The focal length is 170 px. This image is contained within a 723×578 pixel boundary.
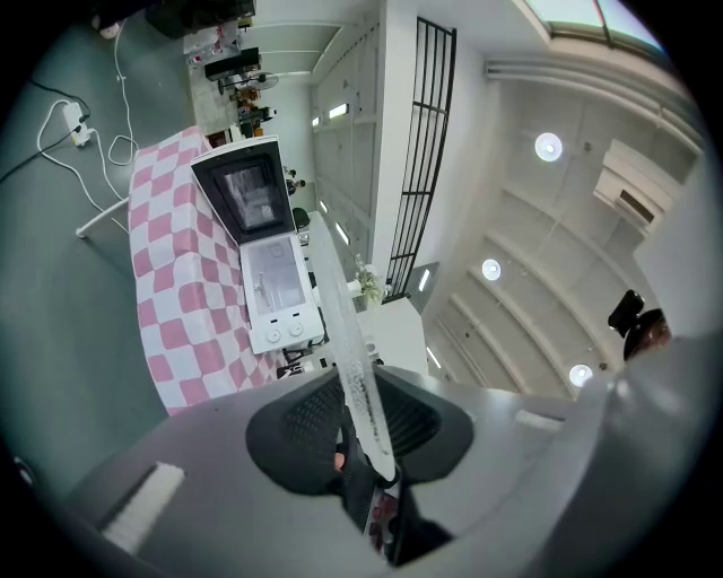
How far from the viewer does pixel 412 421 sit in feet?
0.21

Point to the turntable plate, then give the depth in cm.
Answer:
(359, 401), 9.3 cm

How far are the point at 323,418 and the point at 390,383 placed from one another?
42 millimetres

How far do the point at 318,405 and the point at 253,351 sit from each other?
0.63 metres

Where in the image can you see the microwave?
(278, 282)

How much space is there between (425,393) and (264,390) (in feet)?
0.26

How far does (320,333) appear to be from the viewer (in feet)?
2.03

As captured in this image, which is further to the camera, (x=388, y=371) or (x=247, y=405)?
(x=388, y=371)

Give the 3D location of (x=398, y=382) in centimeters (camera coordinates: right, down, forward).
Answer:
(2.1, 5.0, 8.2)

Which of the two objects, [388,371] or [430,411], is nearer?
[430,411]

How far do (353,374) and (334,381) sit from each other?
12 mm

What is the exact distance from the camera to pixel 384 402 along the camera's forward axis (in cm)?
8.5

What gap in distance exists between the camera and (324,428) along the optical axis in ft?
0.26

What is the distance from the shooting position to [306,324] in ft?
2.07

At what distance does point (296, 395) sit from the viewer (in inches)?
2.71

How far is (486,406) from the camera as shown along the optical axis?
5.1 centimetres

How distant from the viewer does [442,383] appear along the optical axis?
7.6 cm

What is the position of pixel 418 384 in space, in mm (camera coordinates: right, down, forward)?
(30, 50, 78)
